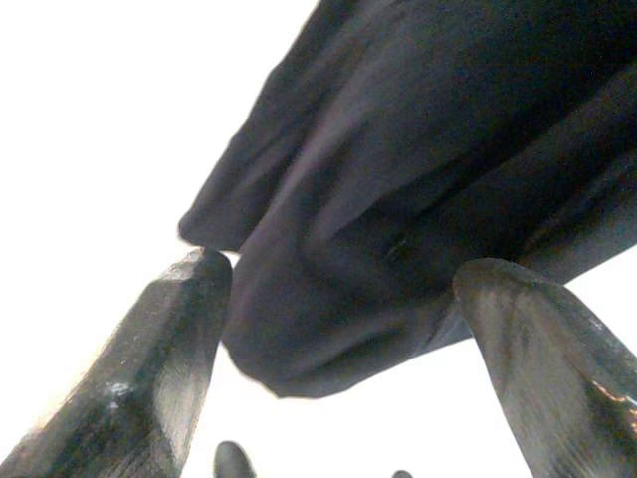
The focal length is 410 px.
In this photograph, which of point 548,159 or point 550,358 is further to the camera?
point 548,159

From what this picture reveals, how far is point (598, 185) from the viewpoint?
0.098 m

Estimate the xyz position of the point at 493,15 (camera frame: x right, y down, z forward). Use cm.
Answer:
(3.5, -4.6, 8.2)

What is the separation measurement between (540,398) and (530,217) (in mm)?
56

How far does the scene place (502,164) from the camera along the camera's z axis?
10.4cm

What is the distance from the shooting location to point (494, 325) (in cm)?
8.2

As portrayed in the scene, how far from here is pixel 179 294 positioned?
69 millimetres

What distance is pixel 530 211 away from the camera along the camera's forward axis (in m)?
0.110

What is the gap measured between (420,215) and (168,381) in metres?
0.079

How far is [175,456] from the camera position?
0.222 ft

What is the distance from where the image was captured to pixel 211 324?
8.0cm

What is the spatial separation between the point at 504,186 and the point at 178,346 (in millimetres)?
88

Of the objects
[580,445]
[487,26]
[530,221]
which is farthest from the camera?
[530,221]

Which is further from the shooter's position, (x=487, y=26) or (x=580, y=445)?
(x=487, y=26)

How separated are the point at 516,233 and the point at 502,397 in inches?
2.02

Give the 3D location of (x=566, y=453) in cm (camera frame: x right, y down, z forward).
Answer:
(3.9, 3.4, 6.4)

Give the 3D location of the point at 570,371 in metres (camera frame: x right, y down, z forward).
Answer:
(0.039, 0.021, 0.062)

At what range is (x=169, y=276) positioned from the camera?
71 mm

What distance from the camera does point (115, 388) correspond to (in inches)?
2.15

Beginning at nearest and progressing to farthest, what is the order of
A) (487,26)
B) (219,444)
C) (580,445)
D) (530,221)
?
(580,445) → (487,26) → (530,221) → (219,444)

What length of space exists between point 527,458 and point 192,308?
0.212ft

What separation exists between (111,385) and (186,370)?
0.057ft

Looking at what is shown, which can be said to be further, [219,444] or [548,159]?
[219,444]
